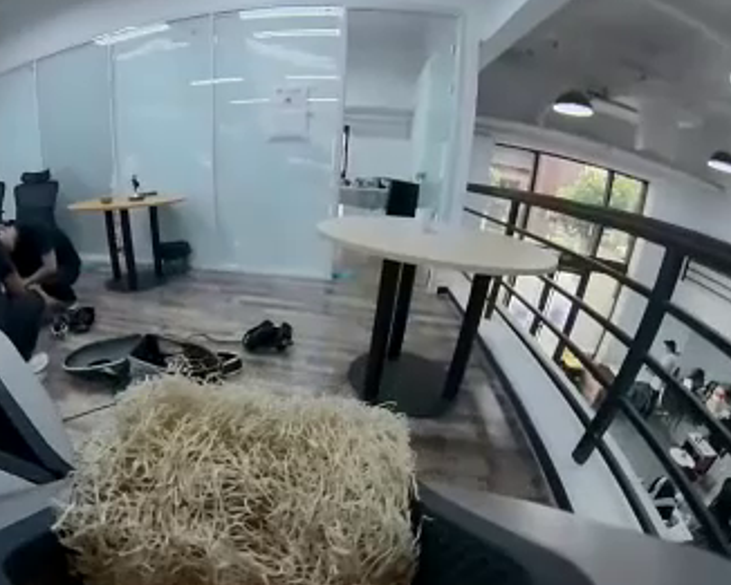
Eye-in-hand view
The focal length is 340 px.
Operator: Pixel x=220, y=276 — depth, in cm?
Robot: Relative to the camera, pixel x=220, y=276 sits at a depth of 292.0 centimetres.
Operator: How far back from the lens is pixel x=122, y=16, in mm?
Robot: Along the camera's viewing axis, pixel x=122, y=16 is 2185 millimetres out.
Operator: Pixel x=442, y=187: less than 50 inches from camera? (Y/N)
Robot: N
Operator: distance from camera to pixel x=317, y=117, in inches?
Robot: Measured from the camera, pixel x=317, y=117 is 106.6 inches away.
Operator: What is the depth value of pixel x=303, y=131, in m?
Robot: The depth of pixel x=303, y=131 is 2.732 metres.
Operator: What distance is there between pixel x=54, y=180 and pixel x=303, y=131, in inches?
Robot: Pixel x=303, y=131 lies at a distance from pixel x=54, y=180 of about 104.2 inches.
